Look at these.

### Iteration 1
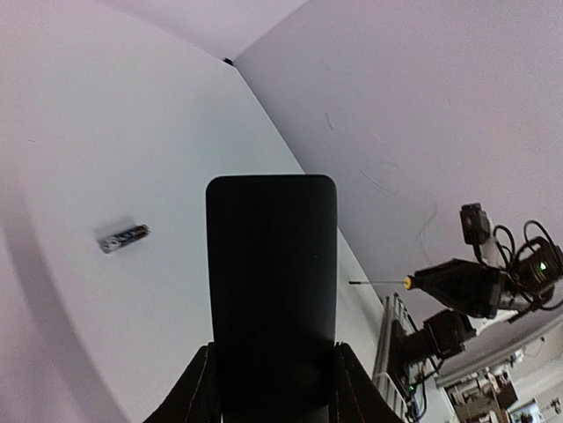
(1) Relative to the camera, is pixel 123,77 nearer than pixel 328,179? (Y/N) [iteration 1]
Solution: N

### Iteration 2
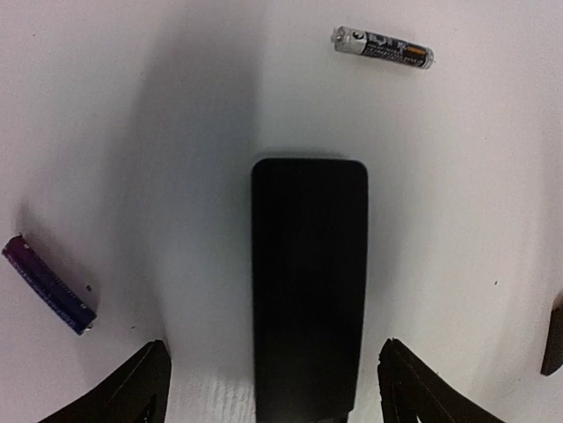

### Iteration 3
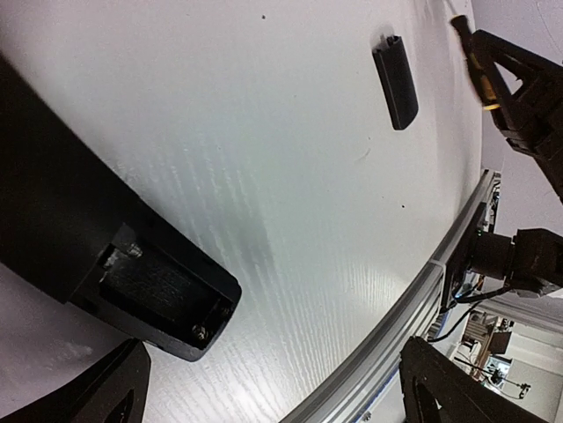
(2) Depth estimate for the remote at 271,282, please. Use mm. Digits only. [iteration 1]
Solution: 82
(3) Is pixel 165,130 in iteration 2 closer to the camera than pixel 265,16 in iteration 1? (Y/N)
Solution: Y
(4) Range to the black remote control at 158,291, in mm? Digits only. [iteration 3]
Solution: 85
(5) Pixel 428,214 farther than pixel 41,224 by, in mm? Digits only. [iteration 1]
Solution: 481
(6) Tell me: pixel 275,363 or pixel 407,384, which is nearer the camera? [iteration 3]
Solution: pixel 407,384
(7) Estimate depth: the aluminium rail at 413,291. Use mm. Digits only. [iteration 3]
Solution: 269
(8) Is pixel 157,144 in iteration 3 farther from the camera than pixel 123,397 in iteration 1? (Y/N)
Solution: N
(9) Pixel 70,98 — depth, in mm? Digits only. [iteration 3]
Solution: 67
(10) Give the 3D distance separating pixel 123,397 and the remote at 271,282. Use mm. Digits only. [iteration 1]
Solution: 134
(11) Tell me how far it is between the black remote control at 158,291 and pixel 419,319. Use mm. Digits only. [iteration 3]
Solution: 292
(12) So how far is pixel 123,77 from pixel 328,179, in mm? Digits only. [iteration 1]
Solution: 323
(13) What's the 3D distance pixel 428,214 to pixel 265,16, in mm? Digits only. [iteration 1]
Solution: 634
